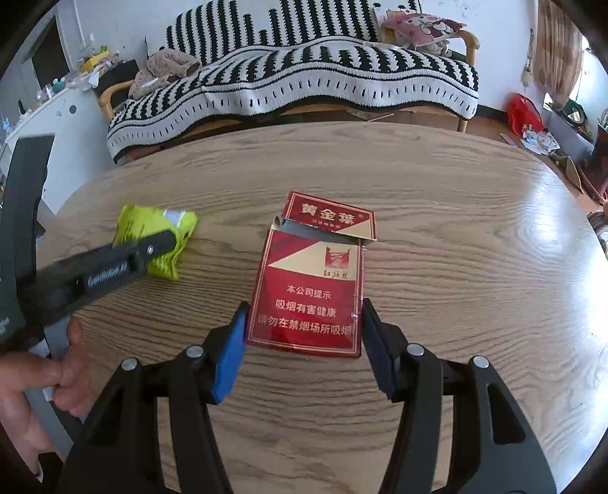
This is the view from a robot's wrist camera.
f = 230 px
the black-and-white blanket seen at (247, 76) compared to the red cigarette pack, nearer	The red cigarette pack.
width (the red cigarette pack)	5.3 cm.
